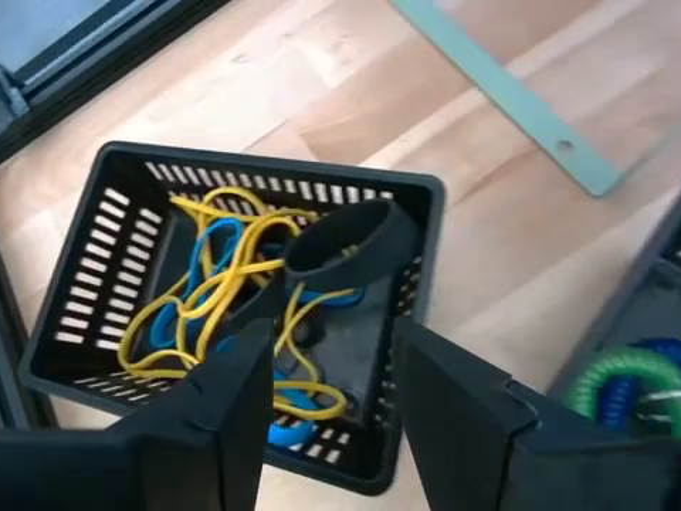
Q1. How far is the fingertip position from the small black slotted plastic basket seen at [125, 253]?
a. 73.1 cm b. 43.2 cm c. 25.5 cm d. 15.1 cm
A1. d. 15.1 cm

